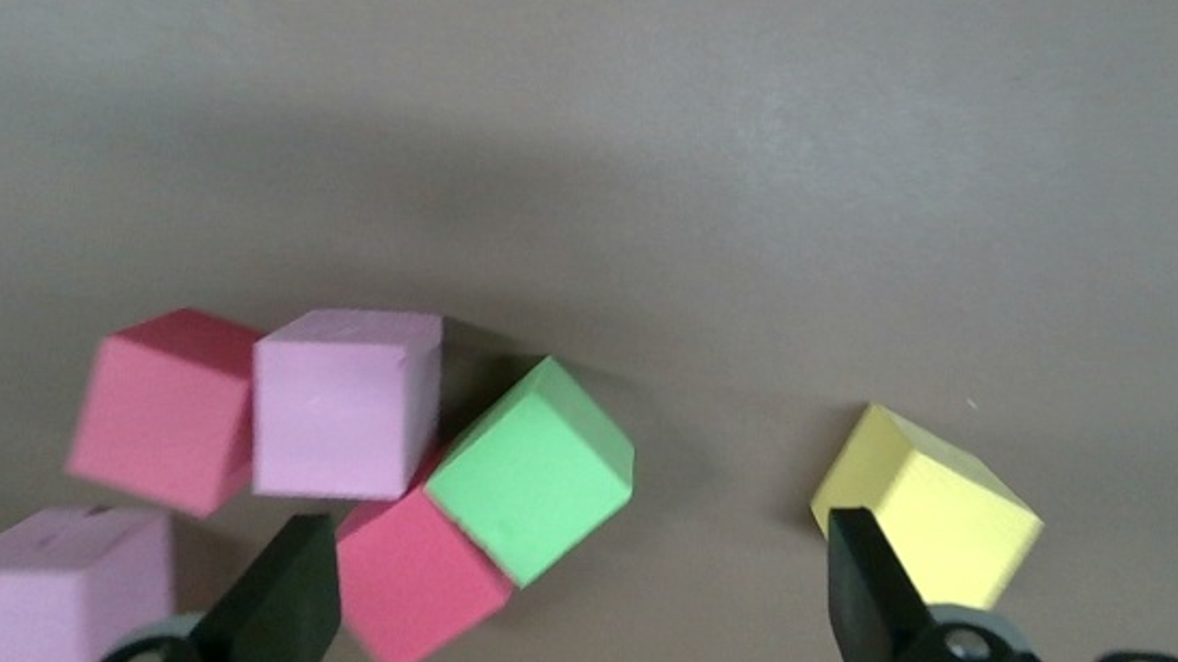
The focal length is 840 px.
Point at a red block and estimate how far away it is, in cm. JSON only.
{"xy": [421, 585], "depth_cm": 33.1}
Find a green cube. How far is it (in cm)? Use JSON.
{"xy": [540, 471], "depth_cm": 32.7}
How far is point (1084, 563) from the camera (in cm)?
39.0
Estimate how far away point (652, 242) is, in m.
0.379
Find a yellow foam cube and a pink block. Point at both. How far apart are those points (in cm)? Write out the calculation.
Yellow foam cube: at (959, 527), depth ~ 32.2 cm
Pink block: at (167, 408), depth ~ 32.9 cm
Difference across the image ~ 31.5 cm
Depth difference = 32.9 - 32.2 = 0.7 cm
Total distance = sqrt(difference across the image**2 + depth difference**2) = sqrt(31.5**2 + 0.7**2) = 31.5 cm
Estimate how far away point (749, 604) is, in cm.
39.4
